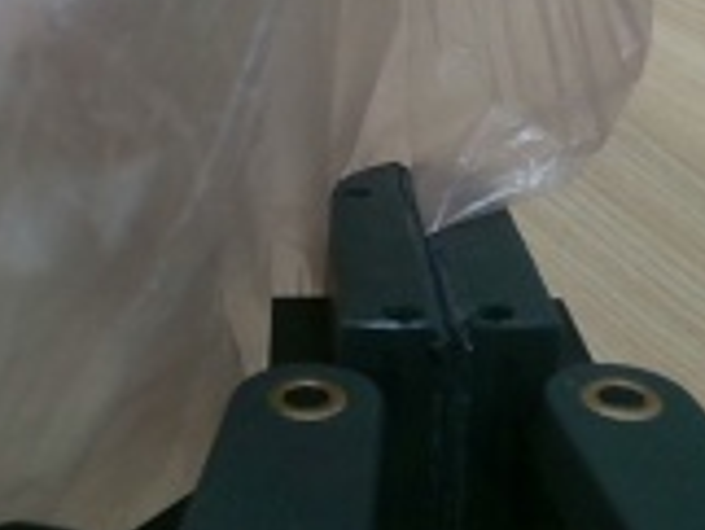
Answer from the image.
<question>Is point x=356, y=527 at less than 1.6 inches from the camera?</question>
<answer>no</answer>
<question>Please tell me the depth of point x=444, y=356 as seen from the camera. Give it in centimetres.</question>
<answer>~8.3 centimetres</answer>
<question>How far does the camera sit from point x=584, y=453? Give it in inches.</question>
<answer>~2.6 inches</answer>
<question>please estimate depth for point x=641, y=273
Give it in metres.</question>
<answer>~0.222 metres</answer>
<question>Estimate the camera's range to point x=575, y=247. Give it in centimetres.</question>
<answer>~22.6 centimetres</answer>
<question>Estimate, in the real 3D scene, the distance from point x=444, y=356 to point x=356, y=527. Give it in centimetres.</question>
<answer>~2.6 centimetres</answer>
